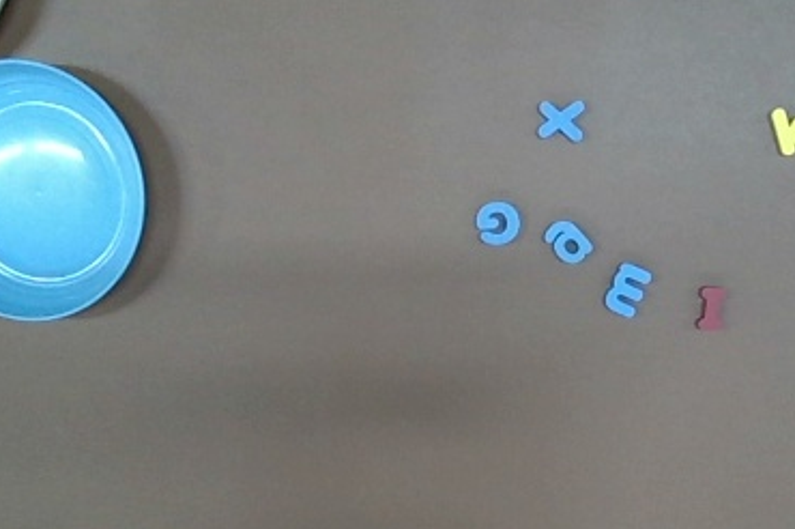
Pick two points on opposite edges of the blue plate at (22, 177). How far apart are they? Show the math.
Real span ≈ 19.7 cm
Opposite edges: (23, 61), (23, 319)
Apparent span = 319 - 61 = 258 px
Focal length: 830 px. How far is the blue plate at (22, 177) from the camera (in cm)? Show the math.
Depth = focal length × real span / apparent span = 830 × 19.7 / 258 = 63.4 cm
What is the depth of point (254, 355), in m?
0.654
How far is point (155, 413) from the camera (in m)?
0.672
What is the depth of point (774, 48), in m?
0.573
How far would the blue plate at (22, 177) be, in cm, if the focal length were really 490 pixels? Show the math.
Depth = focal length × real span / apparent span = 490 × 19.7 / 258 = 37.4 cm
